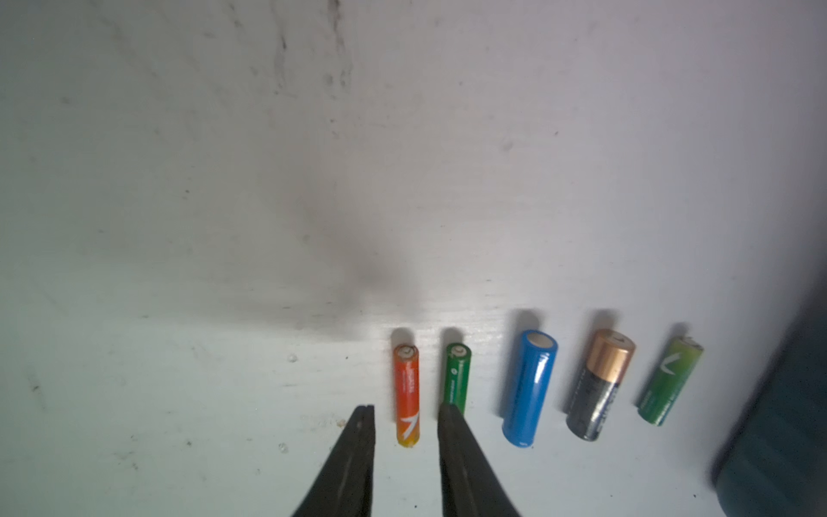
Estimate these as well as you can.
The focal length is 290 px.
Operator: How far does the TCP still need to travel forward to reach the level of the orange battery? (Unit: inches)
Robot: About 0.6 inches.
